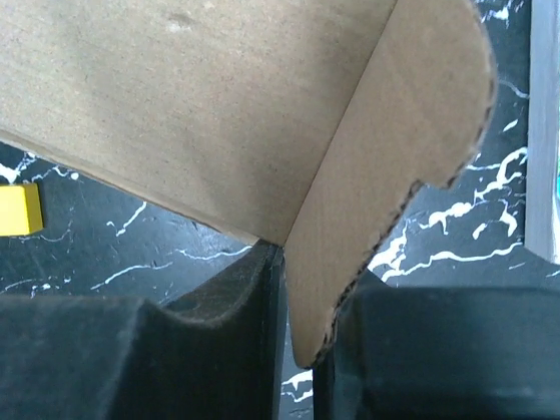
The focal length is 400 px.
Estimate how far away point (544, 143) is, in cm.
23.0
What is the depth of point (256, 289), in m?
0.092
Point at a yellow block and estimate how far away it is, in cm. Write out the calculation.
Pixel: (21, 215)
Edge pixels: (19, 185), (21, 234)
Size in pixels = sqrt((21 - 19)^2 + (234 - 185)^2) = 49 px
Actual size: about 2.8 cm
Depth = focal length * actual size / size in pixels = 400 * 2.8 / 49 = 22.9 cm
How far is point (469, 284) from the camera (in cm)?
25.8
